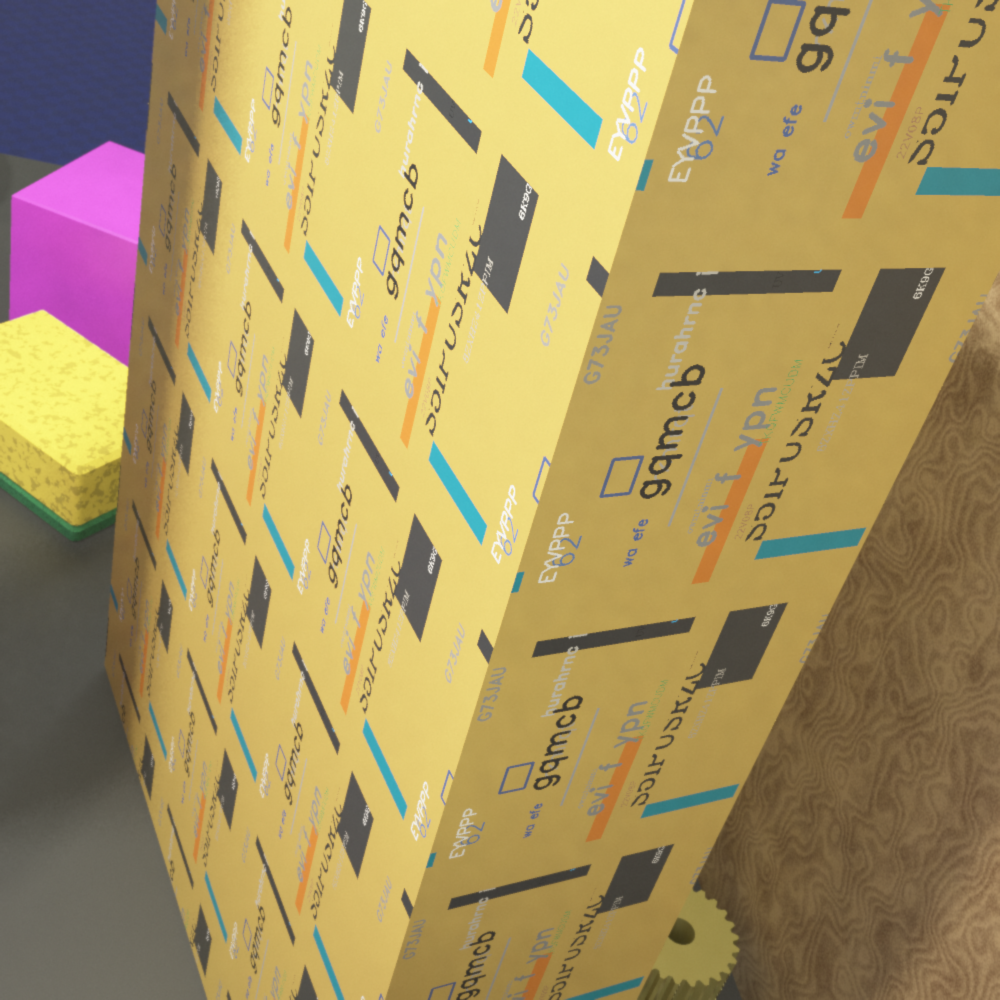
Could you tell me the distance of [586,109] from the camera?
153 mm

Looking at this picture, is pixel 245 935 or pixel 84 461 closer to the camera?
pixel 245 935

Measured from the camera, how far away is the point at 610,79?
0.488 feet

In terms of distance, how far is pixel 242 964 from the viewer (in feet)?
1.034

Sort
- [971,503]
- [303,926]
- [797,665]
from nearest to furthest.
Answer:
[797,665] < [303,926] < [971,503]

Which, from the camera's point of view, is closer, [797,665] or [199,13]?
[797,665]

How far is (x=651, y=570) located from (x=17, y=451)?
1.092 feet

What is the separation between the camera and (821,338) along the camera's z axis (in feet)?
0.570

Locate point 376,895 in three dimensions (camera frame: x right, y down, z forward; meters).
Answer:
(-0.021, 0.067, 0.234)

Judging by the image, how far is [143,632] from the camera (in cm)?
37.5

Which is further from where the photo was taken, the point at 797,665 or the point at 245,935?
the point at 245,935

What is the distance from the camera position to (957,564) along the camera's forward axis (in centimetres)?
30.2

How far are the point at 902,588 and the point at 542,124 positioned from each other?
193 millimetres

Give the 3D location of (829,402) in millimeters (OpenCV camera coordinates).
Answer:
(43, -13, 183)

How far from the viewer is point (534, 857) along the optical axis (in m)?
0.226

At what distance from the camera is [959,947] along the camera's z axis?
0.966 ft

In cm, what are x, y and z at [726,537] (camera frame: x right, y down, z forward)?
(3.1, 0.5, 19.2)

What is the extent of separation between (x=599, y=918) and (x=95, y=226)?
0.364 meters

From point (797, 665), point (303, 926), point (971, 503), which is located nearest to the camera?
point (797, 665)

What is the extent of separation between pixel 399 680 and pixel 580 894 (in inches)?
2.18

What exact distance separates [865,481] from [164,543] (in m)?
0.201

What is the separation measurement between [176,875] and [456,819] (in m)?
0.183

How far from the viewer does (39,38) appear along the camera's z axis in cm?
238.3
